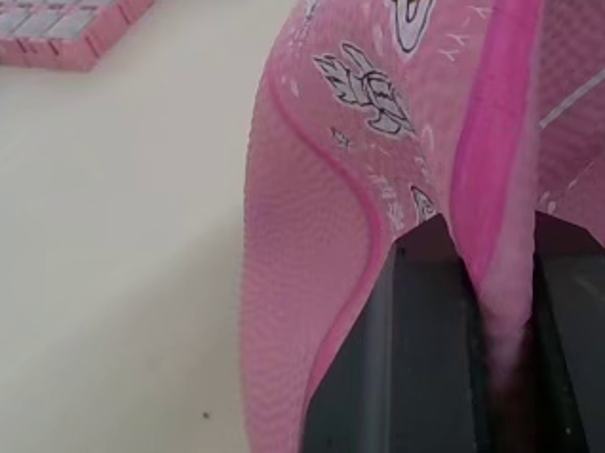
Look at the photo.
the spot at pixel 489,227 distance from viewpoint: 7.1 cm
spatial distance the spot at pixel 489,227 to the spot at pixel 571,242: 1.2 cm
the spot at pixel 335,248 distance from viewpoint: 13.6 cm
the spot at pixel 444,183 z-depth: 7.6 cm
depth order the spot at pixel 134,84 vs the spot at pixel 571,242 - farther: the spot at pixel 134,84
the spot at pixel 295,88 depth value: 13.1 cm
